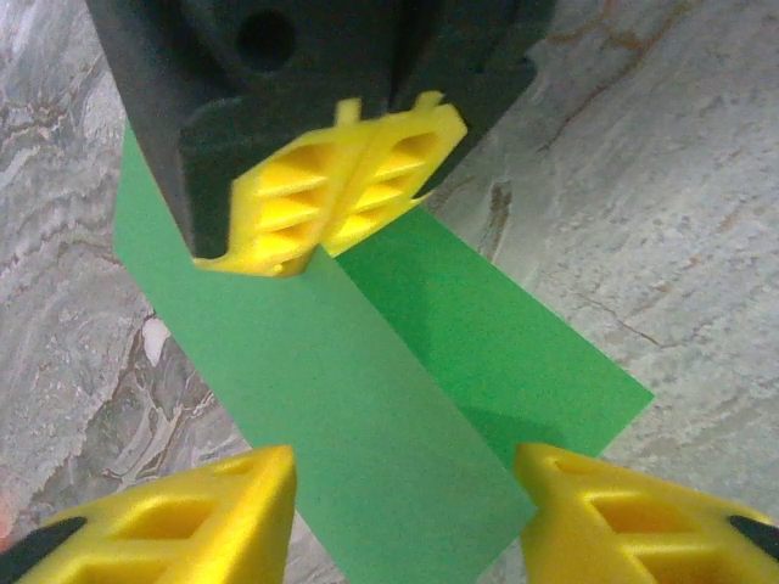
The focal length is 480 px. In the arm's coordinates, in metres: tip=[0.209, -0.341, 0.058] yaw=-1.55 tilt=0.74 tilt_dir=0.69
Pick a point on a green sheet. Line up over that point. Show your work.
Green sheet: pixel (528, 382)
Going straight down, the gripper lands at: (475, 439)
Error right in the image ≈ 0.018 m
Error up in the image ≈ 0.017 m
Image right, in the arm's axes = (cos(yaw), sin(yaw)) = (cos(-1.55), sin(-1.55)) = (0.021, -1.000)
Image up, in the arm's axes = (-sin(yaw), cos(yaw)) = (1.000, 0.021)
Move = error right * image right + error up * image up = 0.018 * (0.021, -1.000) + 0.017 * (1.000, 0.021) = (0.017, -0.018) m
New position = tip + move = (0.209, -0.341) + (0.017, -0.018) = (0.226, -0.359) m
Length of the move = sqrt(0.017^2 + (-0.018)^2) = 0.025 m
Already lined up (within 0.02 m)? 0.025 >= 0.02, so no
